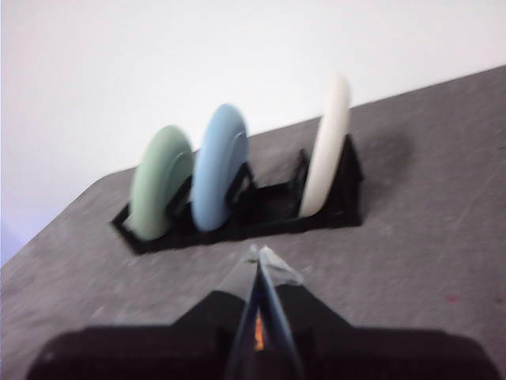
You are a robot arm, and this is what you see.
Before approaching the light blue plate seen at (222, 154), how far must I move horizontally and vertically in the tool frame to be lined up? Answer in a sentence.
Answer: It's 47 mm to the left and 54 mm down in the gripper's frame.
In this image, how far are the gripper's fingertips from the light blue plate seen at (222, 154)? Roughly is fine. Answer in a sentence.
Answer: Right now, the light blue plate seen at (222, 154) is 340 mm from the gripper tips.
